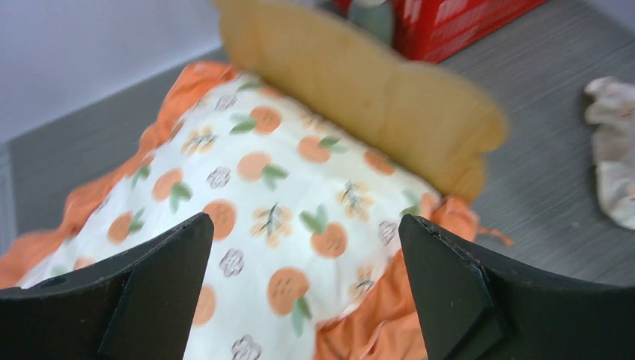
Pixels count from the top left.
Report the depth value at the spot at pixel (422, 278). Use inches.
4.9
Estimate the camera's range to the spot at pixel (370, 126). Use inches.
14.2
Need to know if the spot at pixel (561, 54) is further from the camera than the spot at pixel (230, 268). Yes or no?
Yes.
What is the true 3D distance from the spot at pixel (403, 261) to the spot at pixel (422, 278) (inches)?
8.8
